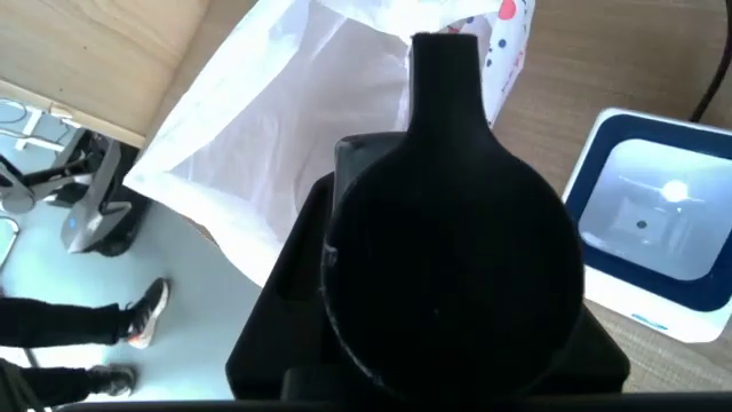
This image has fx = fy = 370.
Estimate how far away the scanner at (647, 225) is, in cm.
20.5
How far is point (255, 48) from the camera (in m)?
0.26
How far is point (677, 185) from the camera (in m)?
0.20
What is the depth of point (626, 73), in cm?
28.4
